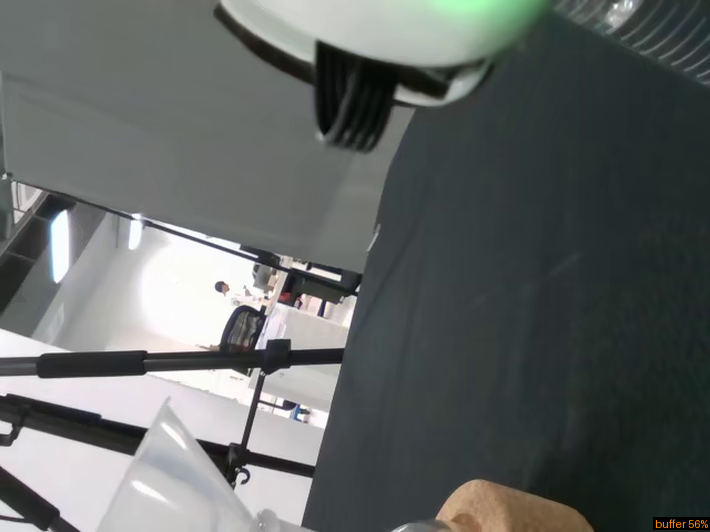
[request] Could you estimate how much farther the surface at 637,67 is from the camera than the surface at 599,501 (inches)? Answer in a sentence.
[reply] The depth offset of the surface at 637,67 relative to the surface at 599,501 is 3.1 inches.
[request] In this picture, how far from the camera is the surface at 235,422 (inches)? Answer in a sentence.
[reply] The camera sees the surface at 235,422 at a depth of 104.0 inches.
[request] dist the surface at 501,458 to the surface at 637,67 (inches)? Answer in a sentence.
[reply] As the crow flies, the surface at 501,458 to the surface at 637,67 is 6.6 inches.
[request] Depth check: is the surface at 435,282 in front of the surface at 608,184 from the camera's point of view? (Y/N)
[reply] N
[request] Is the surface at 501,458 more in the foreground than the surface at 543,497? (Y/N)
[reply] N
